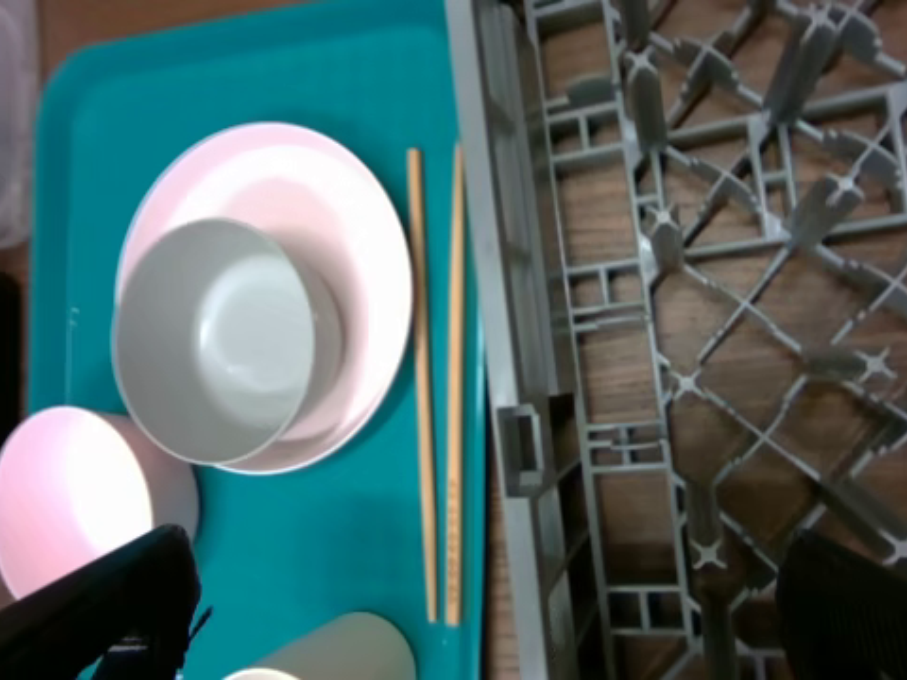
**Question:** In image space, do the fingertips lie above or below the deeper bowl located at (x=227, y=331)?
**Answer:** Below

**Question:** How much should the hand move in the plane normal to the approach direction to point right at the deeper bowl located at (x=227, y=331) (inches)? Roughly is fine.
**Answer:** Left: 6 in and down: 3 in

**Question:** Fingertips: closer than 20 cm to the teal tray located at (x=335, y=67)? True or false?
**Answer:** False

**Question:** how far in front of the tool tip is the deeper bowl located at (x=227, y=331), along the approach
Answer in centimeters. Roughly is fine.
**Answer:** 24 cm

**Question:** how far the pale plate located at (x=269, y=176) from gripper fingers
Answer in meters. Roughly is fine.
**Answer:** 0.29 m

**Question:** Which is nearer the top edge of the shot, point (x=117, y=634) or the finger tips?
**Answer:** The finger tips

